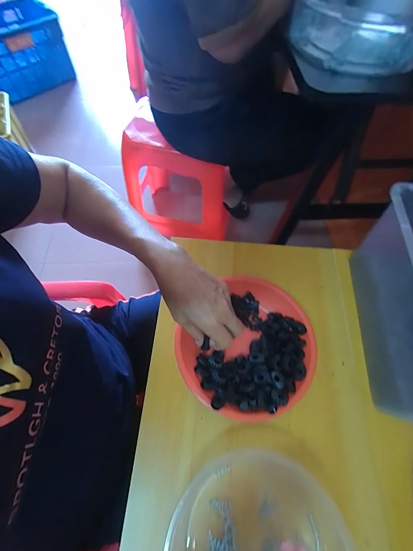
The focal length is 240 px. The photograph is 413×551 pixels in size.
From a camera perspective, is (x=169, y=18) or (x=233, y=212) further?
(x=233, y=212)

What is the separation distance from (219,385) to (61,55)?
2014 millimetres

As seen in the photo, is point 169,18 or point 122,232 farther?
point 169,18

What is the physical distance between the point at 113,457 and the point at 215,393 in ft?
0.62

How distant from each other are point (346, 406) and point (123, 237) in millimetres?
382

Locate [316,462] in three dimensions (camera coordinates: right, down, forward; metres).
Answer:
(0.136, 0.232, 0.290)

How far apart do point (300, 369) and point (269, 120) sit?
0.52m

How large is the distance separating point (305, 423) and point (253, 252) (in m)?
0.28

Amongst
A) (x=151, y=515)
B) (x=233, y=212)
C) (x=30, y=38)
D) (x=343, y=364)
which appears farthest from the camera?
(x=30, y=38)

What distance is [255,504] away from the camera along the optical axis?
28.0cm

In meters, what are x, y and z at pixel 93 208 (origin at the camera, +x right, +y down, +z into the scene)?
(-0.157, -0.093, 0.327)

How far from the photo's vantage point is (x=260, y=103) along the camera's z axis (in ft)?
1.58

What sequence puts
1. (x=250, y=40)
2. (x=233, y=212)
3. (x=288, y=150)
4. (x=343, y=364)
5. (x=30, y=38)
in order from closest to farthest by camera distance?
(x=343, y=364), (x=250, y=40), (x=288, y=150), (x=233, y=212), (x=30, y=38)

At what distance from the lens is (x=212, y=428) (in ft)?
1.01

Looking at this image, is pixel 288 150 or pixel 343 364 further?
pixel 288 150

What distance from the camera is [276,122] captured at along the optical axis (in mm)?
539

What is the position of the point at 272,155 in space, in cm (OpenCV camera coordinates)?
(18.5, -33.5, 66.8)

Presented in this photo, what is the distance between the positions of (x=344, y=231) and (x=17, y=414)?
653 mm

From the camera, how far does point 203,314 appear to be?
11.03 inches

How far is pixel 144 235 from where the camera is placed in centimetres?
30.1

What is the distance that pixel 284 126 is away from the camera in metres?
0.55

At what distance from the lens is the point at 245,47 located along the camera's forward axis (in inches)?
15.35

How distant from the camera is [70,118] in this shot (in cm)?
155.3
